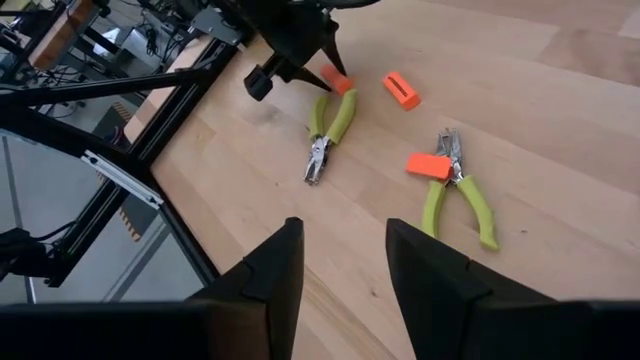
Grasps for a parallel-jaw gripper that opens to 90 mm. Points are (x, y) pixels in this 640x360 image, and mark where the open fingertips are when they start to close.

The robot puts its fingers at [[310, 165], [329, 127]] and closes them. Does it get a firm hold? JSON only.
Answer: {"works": false, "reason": "finger_hits_object"}

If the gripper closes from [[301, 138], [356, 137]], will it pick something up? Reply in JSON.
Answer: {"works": true}

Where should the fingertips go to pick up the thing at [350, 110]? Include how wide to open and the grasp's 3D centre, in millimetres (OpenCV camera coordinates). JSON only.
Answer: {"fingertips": [[305, 136], [350, 137]], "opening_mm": 70, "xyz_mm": [12, -54, 433]}

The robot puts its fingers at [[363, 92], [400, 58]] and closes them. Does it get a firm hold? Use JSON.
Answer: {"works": false, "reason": "misses"}

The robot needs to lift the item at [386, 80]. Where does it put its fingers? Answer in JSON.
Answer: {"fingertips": [[387, 102], [415, 80]]}

